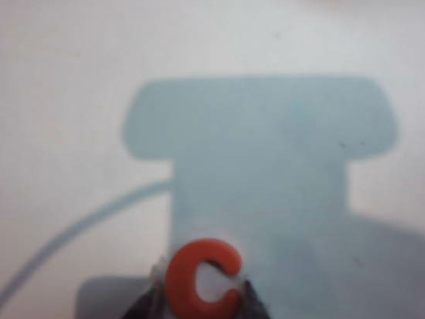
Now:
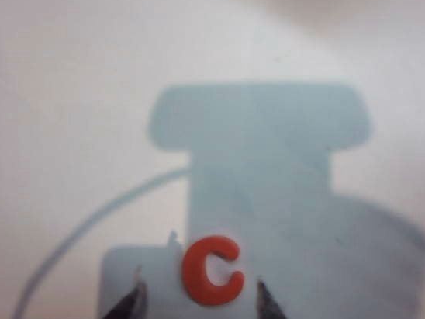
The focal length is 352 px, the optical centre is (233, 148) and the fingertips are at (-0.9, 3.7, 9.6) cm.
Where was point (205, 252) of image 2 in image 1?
[196, 260]
